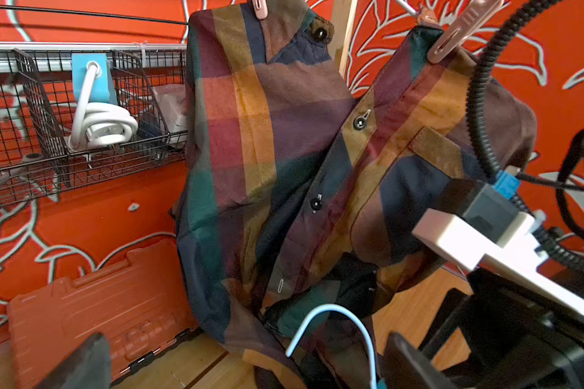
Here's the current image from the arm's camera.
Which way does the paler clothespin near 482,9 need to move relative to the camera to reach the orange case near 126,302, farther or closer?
farther
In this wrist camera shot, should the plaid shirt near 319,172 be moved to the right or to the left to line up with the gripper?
left
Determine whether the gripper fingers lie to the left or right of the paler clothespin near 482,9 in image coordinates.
left
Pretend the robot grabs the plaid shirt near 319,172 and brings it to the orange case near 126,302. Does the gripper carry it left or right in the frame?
left
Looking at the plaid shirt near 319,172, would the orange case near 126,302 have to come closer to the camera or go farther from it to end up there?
closer
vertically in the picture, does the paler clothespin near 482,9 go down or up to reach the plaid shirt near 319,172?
down
